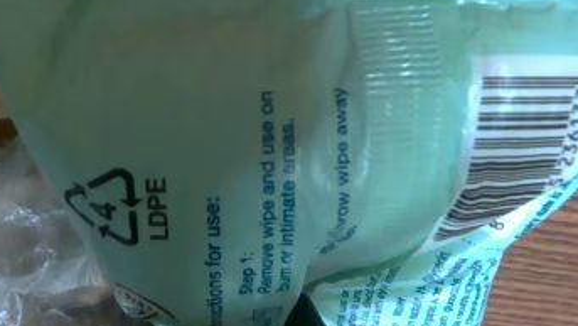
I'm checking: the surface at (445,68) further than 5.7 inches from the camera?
nope
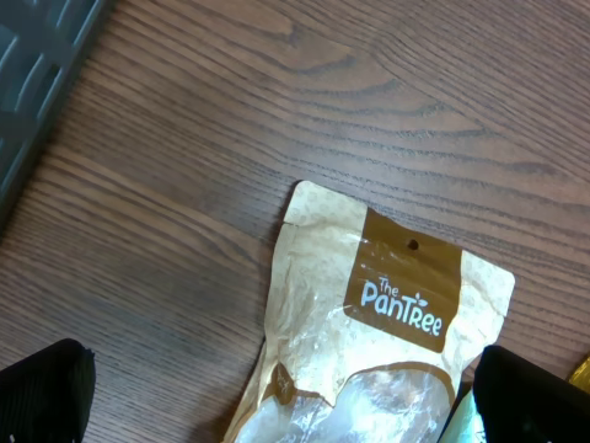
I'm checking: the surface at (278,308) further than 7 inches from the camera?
yep
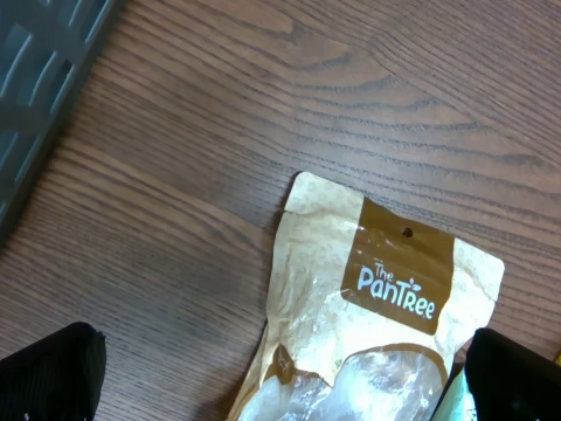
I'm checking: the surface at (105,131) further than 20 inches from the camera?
nope
